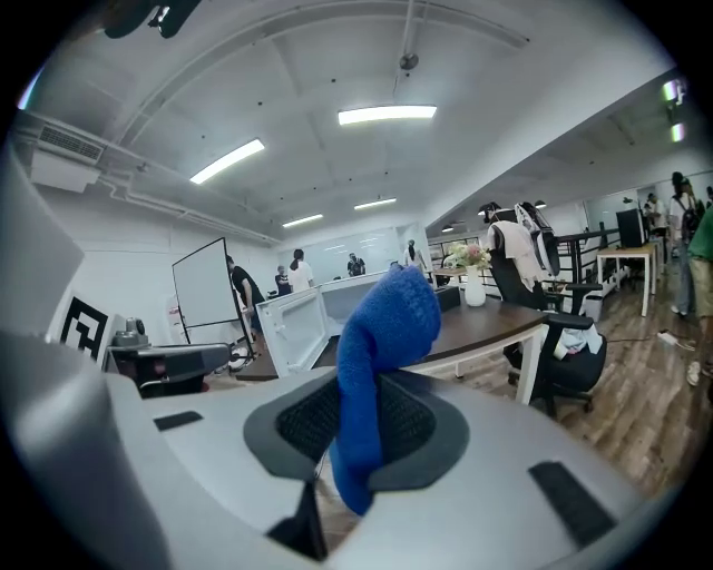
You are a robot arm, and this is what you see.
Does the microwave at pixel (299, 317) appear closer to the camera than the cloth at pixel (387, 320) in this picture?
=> no
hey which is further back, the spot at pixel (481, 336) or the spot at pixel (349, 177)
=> the spot at pixel (349, 177)
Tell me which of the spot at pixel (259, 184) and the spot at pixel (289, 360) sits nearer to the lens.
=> the spot at pixel (289, 360)
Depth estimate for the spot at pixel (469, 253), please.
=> about 741 millimeters
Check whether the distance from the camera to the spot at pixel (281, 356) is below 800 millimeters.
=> yes
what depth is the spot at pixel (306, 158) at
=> about 3304 millimeters
